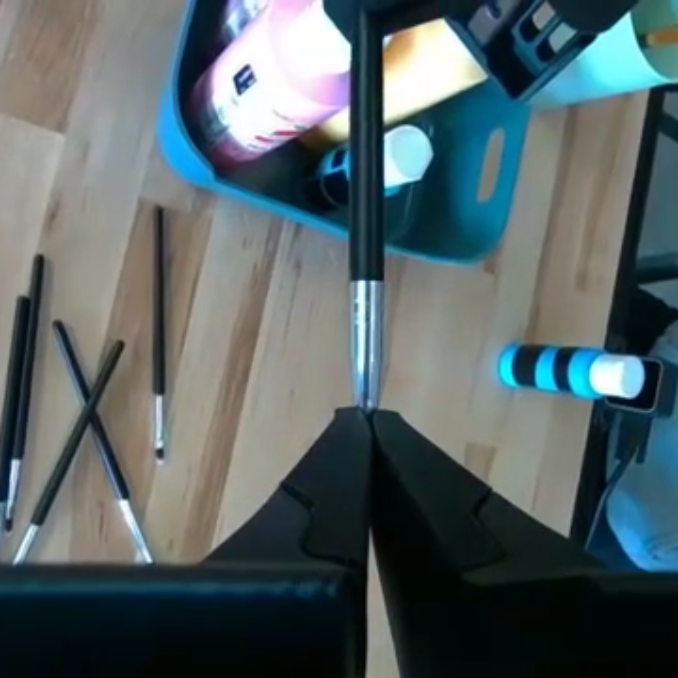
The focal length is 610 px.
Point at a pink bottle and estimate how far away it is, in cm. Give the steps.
Location: (274, 87)
Opposite edges: (240, 37), (298, 134)
Apparent size = sqrt((298 - 240)^2 + (134 - 37)^2) = 113 px
True size: about 4.4 cm
Distance from the camera = focal length * true size / apparent size = 610 * 4.4 / 113 = 23.8 cm
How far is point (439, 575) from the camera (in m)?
0.064
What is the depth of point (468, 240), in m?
0.369
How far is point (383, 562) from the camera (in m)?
0.089
